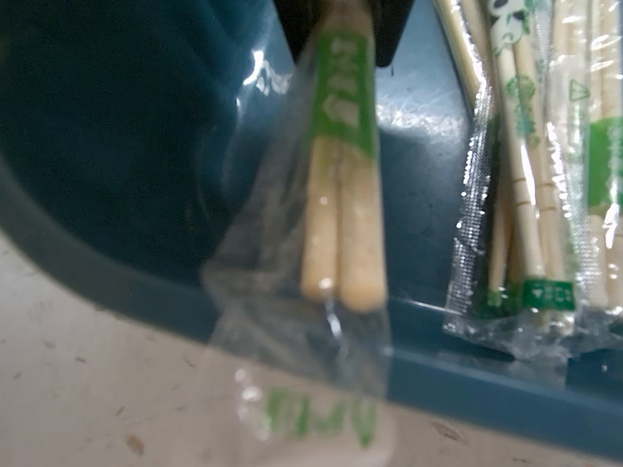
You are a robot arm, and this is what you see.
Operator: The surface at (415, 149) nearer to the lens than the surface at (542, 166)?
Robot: No.
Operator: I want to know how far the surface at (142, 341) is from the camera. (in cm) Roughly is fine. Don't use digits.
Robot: Twelve centimetres.
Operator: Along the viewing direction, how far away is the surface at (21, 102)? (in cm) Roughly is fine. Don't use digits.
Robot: Seven centimetres.
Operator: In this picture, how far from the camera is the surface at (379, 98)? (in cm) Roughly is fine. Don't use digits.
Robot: Twelve centimetres.
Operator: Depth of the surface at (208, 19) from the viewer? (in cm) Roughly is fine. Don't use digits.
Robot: Eleven centimetres.
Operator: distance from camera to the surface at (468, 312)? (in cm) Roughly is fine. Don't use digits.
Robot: Nine centimetres.
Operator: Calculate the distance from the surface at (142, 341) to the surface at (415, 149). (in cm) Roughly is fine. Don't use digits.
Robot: Ten centimetres.
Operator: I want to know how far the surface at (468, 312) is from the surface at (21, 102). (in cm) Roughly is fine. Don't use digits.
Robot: Ten centimetres.
